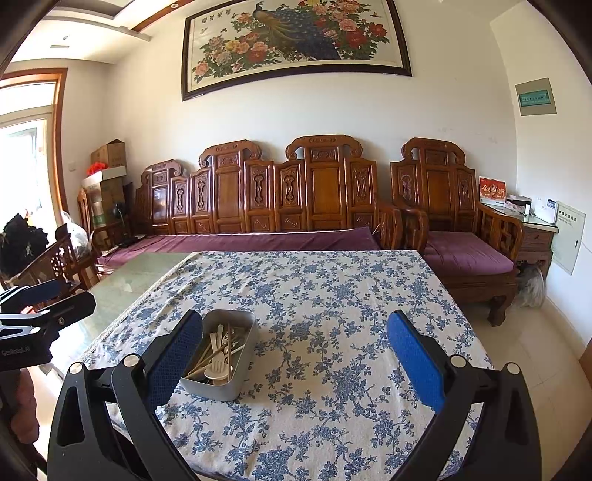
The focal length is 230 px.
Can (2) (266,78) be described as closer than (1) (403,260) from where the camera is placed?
No

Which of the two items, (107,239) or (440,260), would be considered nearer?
(440,260)

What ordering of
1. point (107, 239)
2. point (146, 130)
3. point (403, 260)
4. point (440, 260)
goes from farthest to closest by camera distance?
point (146, 130) > point (107, 239) > point (440, 260) > point (403, 260)

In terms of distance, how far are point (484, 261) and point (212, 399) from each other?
4.045 feet

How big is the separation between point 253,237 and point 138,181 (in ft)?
4.642

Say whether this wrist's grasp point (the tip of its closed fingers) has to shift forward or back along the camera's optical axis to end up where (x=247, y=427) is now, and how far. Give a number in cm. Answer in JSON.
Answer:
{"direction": "forward", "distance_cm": 14.6}

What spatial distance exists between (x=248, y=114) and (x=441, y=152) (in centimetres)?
142.1

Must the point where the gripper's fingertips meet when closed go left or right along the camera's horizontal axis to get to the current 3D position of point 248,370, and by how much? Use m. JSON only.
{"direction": "left", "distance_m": 0.090}

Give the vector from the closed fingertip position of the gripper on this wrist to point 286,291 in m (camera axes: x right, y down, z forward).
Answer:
(-0.024, 0.085, 0.525)

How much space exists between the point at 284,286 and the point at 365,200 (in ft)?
3.290

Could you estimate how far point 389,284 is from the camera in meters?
0.639

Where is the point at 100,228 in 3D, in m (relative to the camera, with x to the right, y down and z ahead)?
(-1.620, -0.182, 1.389)

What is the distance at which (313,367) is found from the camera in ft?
1.290

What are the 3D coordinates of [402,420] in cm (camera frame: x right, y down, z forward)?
(17.2, 27.2, 25.6)

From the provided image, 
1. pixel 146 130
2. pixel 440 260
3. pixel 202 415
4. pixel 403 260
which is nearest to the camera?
pixel 202 415

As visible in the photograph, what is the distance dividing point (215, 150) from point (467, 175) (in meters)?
1.894

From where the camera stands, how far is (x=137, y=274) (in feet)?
2.640

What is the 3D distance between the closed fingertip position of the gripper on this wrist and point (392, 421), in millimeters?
309

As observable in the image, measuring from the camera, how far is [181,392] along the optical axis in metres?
0.331

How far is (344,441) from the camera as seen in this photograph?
0.798 ft

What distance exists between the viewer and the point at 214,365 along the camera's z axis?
37.5 cm

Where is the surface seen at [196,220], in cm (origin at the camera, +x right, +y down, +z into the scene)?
(-77.7, -23.1, 167.9)

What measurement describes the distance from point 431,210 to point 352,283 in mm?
1082

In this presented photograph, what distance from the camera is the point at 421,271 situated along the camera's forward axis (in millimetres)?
690

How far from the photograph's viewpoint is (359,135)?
1.383m

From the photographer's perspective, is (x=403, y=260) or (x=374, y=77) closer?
(x=403, y=260)

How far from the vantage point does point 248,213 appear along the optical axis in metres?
1.589
